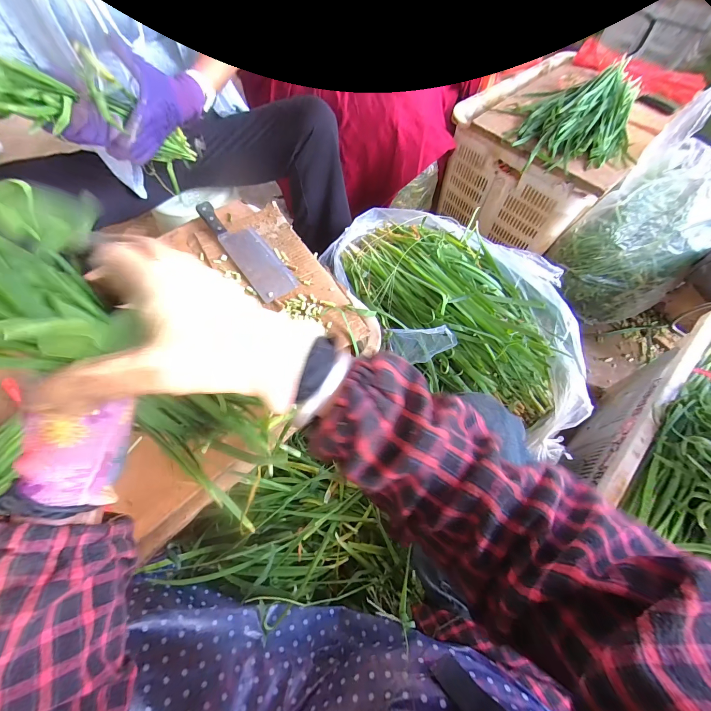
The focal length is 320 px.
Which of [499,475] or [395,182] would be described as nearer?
[499,475]

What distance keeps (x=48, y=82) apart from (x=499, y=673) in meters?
0.81

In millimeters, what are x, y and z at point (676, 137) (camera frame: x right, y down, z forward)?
(689, -469, 685)

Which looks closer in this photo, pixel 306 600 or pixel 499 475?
pixel 499 475

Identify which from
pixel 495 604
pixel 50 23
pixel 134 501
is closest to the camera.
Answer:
pixel 495 604

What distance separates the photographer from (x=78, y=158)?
64.5 cm

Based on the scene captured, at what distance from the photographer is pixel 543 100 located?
83.4cm

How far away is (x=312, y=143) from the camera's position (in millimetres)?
678

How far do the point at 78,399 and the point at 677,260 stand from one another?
3.710 feet

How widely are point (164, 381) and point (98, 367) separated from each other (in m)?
0.03

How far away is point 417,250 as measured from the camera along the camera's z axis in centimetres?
66.2

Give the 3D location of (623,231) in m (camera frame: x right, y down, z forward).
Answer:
(0.658, -0.305, 0.782)

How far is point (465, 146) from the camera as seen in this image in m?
0.90

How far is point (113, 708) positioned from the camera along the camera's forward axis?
7.40 inches

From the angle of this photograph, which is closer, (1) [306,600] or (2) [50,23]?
(1) [306,600]

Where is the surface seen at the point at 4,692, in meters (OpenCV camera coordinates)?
(-0.164, 0.157, 0.149)

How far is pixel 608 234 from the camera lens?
0.81 m

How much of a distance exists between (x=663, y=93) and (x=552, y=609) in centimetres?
131.9

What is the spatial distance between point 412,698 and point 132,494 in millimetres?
377

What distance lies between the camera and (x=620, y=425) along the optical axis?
0.59 meters

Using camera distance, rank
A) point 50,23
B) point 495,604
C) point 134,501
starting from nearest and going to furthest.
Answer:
1. point 495,604
2. point 134,501
3. point 50,23

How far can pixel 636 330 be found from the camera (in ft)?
3.04

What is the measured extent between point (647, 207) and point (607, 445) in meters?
0.58
